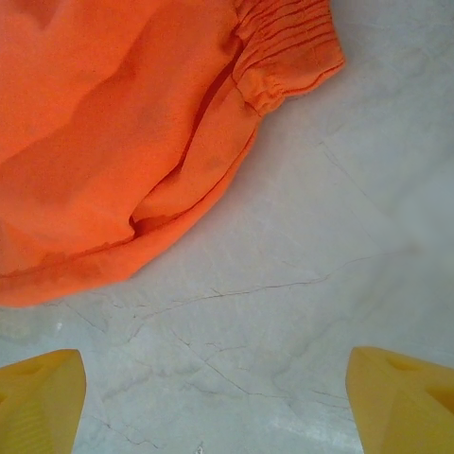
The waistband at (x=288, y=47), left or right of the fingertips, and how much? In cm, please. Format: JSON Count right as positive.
{"right_cm": 2.8}
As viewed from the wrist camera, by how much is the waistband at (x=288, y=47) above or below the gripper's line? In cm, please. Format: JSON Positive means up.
{"up_cm": 7.2}
